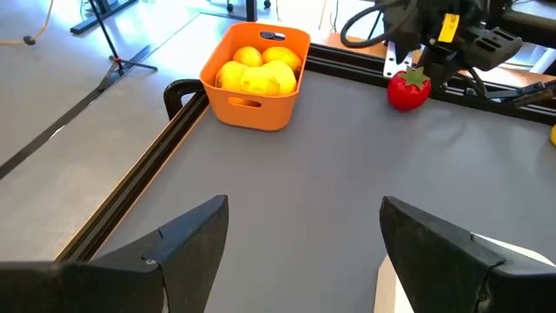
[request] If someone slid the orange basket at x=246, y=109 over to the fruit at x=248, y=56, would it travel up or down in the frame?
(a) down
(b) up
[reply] b
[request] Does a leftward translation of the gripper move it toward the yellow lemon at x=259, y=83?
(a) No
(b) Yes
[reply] b
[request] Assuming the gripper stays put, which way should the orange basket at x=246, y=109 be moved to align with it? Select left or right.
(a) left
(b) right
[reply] b
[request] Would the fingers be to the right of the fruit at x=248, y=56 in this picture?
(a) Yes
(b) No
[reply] a
